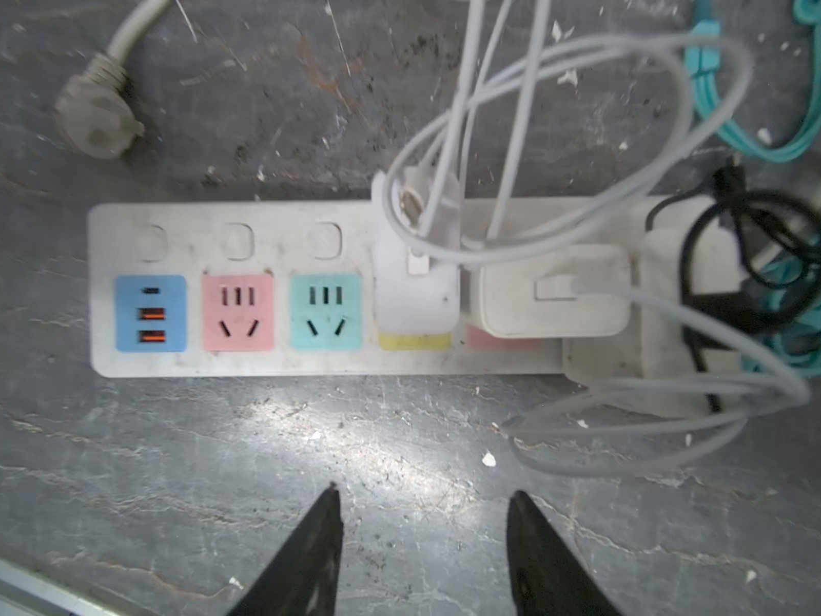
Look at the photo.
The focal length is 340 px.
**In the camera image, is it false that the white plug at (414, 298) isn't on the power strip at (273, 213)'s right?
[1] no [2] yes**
2

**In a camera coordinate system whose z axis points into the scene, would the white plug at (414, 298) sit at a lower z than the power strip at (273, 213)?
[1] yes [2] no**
1

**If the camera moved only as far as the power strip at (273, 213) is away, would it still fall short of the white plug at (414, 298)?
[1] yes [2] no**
2

